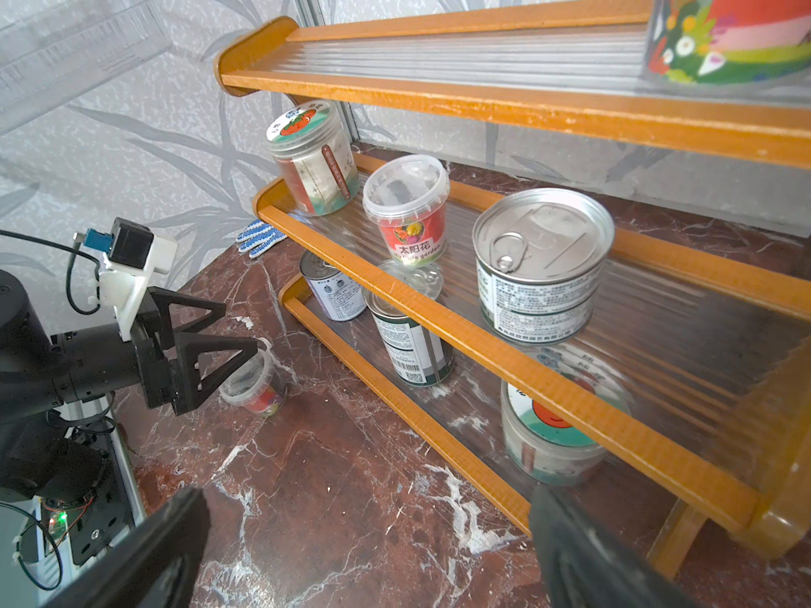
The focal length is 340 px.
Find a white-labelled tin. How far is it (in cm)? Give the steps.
Position in the image: (545, 233)
Endpoints: (538, 189), (554, 341)
Size in the image = sqrt((554 - 538)**2 + (341 - 189)**2) = 153 px
Real size ~ 9.3 cm
Distance = focal length * real size / size in the image = 340 * 9.3 / 153 = 20.7 cm
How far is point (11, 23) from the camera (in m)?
0.476
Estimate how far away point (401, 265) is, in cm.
31.4
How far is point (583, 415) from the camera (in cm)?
19.1
